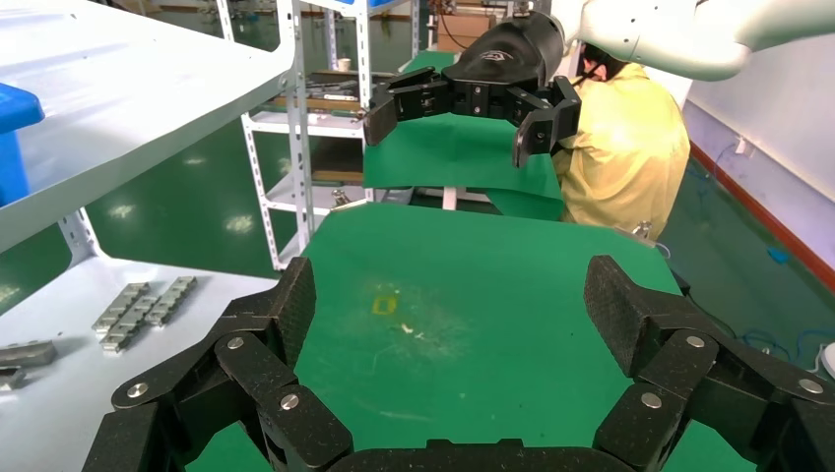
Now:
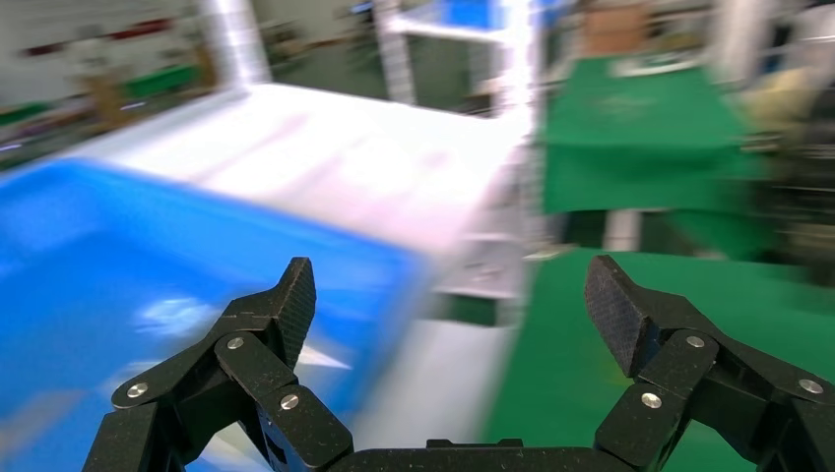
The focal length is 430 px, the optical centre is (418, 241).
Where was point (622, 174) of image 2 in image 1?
[442, 153]
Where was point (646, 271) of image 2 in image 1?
[424, 222]
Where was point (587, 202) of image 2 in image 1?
[412, 178]
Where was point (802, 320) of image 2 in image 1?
[535, 255]
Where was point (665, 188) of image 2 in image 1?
[477, 167]
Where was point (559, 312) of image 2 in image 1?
[335, 256]
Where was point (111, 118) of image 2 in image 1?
out of view
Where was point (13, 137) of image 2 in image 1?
out of view
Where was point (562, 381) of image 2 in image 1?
[320, 314]
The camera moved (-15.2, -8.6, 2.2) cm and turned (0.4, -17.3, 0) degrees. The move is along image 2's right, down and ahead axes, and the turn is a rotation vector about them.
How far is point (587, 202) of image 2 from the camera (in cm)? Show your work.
Match in image 1: (412, 178)
Lens distortion: small
With the camera's turn undone = (412, 178) rotated by (-0.4, 17.3, 0) degrees = (545, 178)
Parallax in x = 545 - 587 = -42 px
Pixels from centre = 545 - 418 = 127 px
Depth = (focal length * move right - pixels from centre * move ahead) / parallax = (430 * (-15.2) - 127 * 2.2) / (-42) = (-6536 - 279.4) / (-42) = -6815.4 / (-42) = 162.3 cm
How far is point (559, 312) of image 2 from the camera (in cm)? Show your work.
Match in image 1: (335, 256)
Lens distortion: small
With the camera's turn undone = (335, 256) rotated by (-0.4, 17.3, 0) degrees = (466, 259)
Parallax in x = 466 - 559 = -93 px
Pixels from centre = 466 - 418 = 48 px
Depth = (focal length * move right - pixels from centre * move ahead) / parallax = (430 * (-15.2) - 48 * 2.2) / (-93) = (-6536 - 105.6) / (-93) = -6641.6 / (-93) = 71.4 cm
